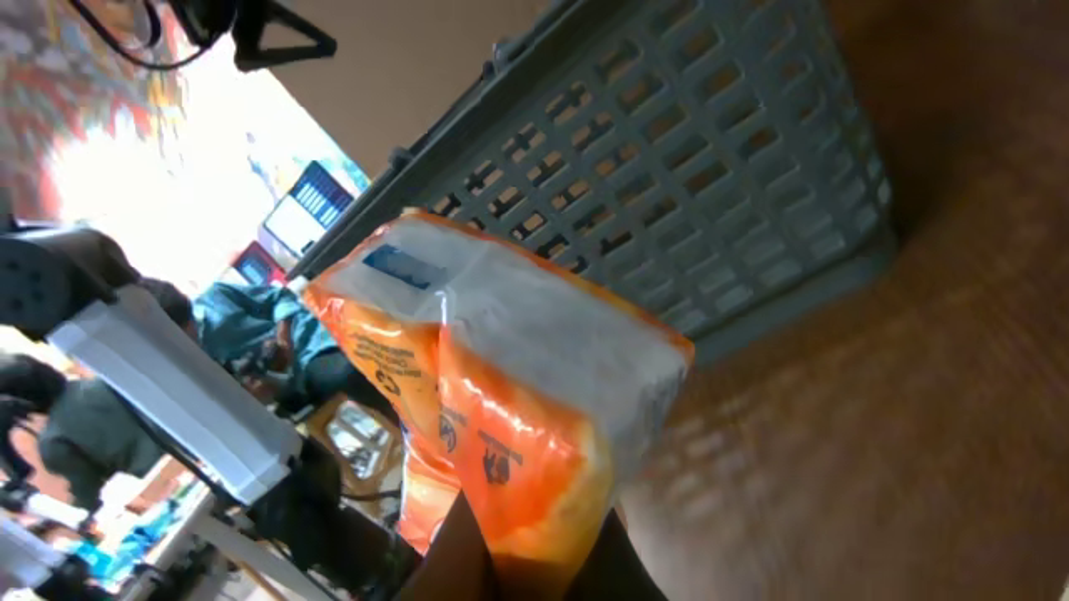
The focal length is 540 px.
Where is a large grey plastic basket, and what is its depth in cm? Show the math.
Position in the image: (655, 151)
Opposite edges: (378, 180), (886, 180)
Span in the image = 886 - 378 = 508 px
Real span ≈ 32.7 cm
Depth = focal length * real span / span in the image = 540 * 32.7 / 508 = 34.8 cm
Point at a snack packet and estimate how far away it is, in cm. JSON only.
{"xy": [528, 373], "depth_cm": 7.0}
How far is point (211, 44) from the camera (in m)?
0.414
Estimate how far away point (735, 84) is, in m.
0.302
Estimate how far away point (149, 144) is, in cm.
224.1
